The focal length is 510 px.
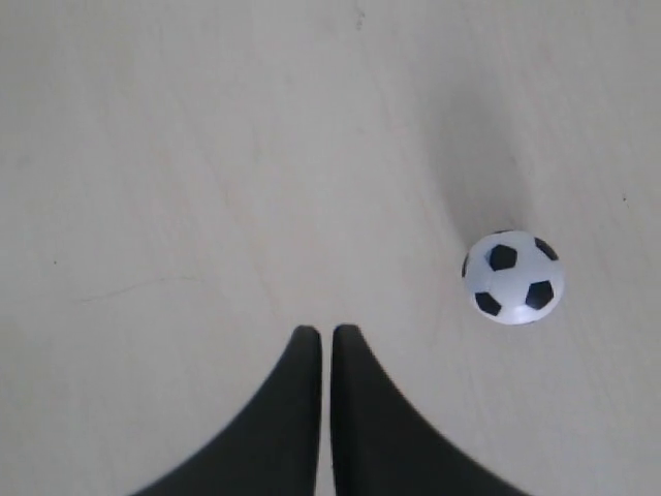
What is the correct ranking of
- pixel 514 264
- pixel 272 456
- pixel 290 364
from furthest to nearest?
pixel 514 264
pixel 290 364
pixel 272 456

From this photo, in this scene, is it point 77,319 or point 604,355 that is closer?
point 604,355

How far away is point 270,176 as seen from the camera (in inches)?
8.91

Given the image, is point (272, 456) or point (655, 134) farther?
point (655, 134)

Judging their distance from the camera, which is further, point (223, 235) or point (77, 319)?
point (77, 319)

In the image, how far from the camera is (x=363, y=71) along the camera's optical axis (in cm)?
21.4

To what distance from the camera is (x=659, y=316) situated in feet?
0.632

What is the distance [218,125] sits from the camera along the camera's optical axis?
0.231 m

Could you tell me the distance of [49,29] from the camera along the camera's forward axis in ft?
0.818

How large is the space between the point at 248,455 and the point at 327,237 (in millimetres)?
157

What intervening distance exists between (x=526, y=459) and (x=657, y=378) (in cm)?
5.9

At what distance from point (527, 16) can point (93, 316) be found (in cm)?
23.6

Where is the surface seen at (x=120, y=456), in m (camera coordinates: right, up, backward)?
(-0.102, -0.113, -0.253)

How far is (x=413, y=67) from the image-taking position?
20.9 cm

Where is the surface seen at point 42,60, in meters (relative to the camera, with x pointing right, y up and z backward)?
(-0.139, 0.081, -0.251)

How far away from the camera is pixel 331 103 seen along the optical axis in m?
0.218

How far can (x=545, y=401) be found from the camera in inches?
8.03

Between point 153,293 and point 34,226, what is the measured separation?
73 mm

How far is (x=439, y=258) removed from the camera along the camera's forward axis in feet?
0.691

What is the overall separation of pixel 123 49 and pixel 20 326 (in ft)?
0.489

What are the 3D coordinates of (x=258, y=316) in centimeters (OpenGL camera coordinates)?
(-3.2, -4.1, -23.1)

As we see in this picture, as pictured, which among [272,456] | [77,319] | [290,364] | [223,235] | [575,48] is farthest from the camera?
[77,319]

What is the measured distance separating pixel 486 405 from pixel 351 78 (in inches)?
5.77
